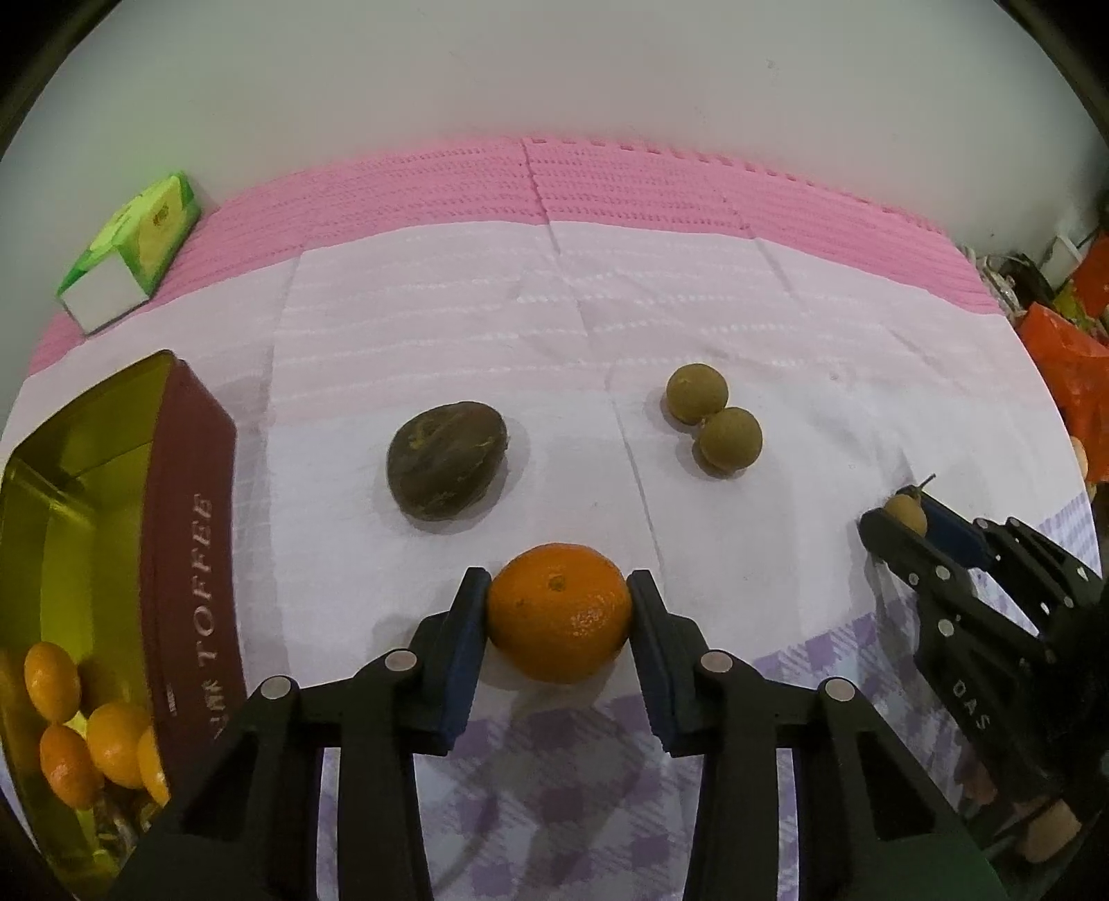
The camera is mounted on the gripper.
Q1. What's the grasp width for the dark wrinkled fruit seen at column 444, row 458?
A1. A grasp on the dark wrinkled fruit seen at column 444, row 458 requires a jaw opening of about 0.041 m.

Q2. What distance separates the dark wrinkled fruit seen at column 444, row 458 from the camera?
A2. The camera sees the dark wrinkled fruit seen at column 444, row 458 at a depth of 0.119 m.

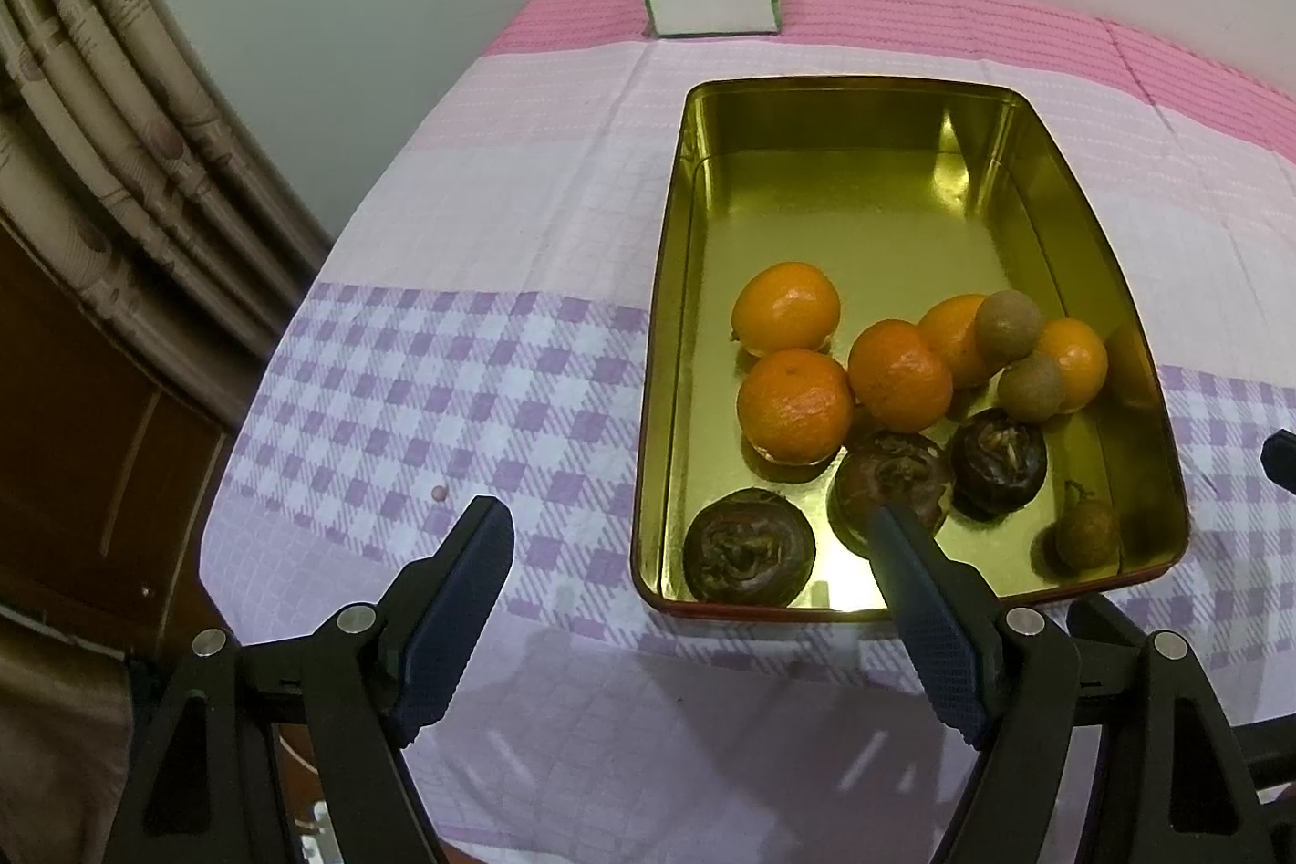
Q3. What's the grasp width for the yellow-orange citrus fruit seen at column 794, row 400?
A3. A grasp on the yellow-orange citrus fruit seen at column 794, row 400 requires a jaw opening of about 0.038 m.

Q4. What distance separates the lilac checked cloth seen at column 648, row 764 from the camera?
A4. The camera sees the lilac checked cloth seen at column 648, row 764 at a depth of 0.150 m.

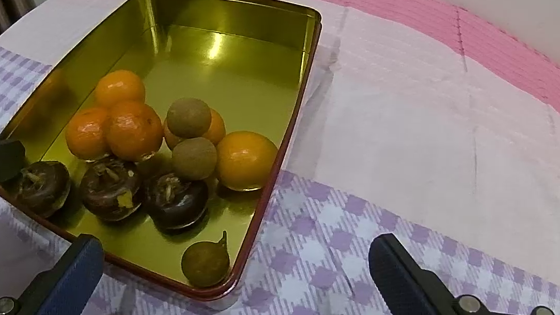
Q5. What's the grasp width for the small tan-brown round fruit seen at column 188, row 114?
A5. A grasp on the small tan-brown round fruit seen at column 188, row 114 requires a jaw opening of about 0.026 m.

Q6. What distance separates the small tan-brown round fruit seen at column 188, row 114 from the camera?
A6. The camera sees the small tan-brown round fruit seen at column 188, row 114 at a depth of 0.174 m.

